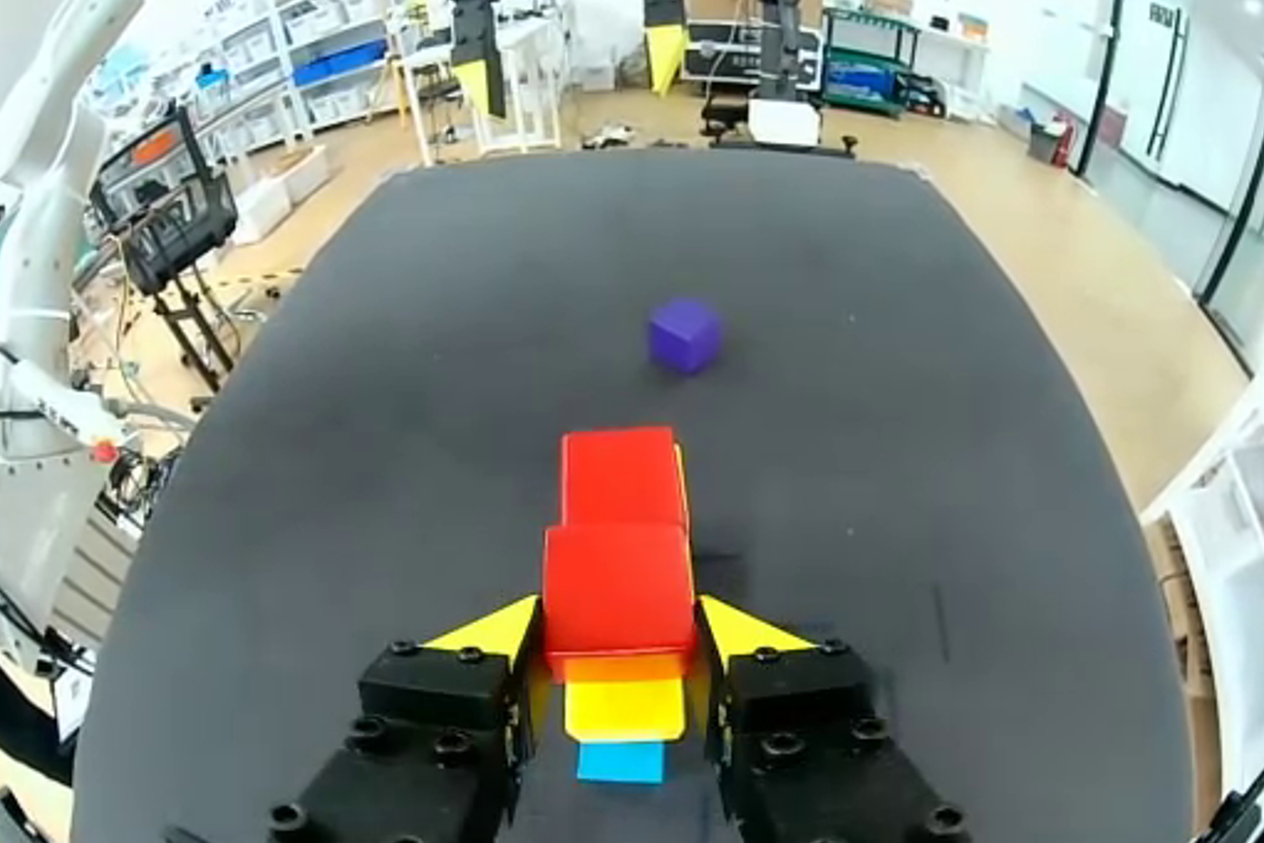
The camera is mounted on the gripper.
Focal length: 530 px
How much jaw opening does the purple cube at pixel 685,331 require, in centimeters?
4.2cm
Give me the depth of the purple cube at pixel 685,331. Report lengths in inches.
11.8in
